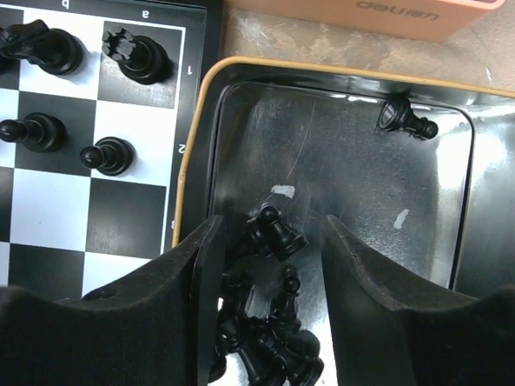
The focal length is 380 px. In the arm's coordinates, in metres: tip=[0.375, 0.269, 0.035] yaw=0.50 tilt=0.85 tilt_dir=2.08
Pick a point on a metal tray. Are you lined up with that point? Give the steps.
Metal tray: at (433, 198)
Where the gripper would land if lowered straight down: (272, 216)
Gap right in the picture: about 0.073 m
Gap up in the picture: about 0.008 m
Picture right, in the arm's axes = (cos(yaw), sin(yaw)) = (cos(0.50), sin(0.50)) = (0.878, 0.479)
Picture up, in the arm's axes = (-sin(yaw), cos(yaw)) = (-0.479, 0.878)
Move = gap right * picture right + gap up * picture up = 0.073 * (0.878, 0.479) + 0.008 * (-0.479, 0.878) = (0.060, 0.042) m
Target = tip + move = (0.375, 0.269) + (0.060, 0.042) = (0.435, 0.311) m
Distance to move = sqrt(0.060^2 + 0.042^2) = 0.073 m
Lined up (within 0.02 m)? 0.073 >= 0.02, so no
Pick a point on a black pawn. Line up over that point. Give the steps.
Black pawn: at (37, 131)
Where the gripper would land if lowered straight down: (272, 216)
Gap right in the picture: about -0.090 m
Gap up in the picture: about 0.035 m
Picture right, in the arm's axes = (cos(yaw), sin(yaw)) = (cos(0.50), sin(0.50)) = (0.878, 0.479)
Picture up, in the arm's axes = (-sin(yaw), cos(yaw)) = (-0.479, 0.878)
Move = gap right * picture right + gap up * picture up = -0.090 * (0.878, 0.479) + 0.035 * (-0.479, 0.878) = (-0.096, -0.012) m
Target = tip + move = (0.375, 0.269) + (-0.096, -0.012) = (0.279, 0.257) m
Distance to move = sqrt((-0.096)^2 + (-0.012)^2) = 0.097 m
Lined up already (within 0.02 m)? 0.097 >= 0.02, so no
